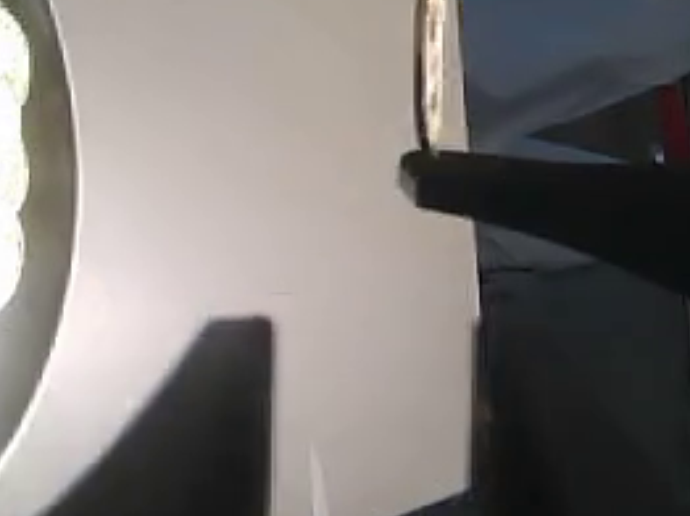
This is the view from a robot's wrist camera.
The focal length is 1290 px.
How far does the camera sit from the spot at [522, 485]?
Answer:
11.1 cm
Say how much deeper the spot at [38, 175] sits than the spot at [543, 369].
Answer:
29.1 cm
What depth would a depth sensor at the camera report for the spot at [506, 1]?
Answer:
233.2 cm
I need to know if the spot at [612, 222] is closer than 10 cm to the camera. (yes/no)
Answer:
no
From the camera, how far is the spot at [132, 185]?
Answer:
48.0 cm
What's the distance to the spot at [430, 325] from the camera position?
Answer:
86.3 cm
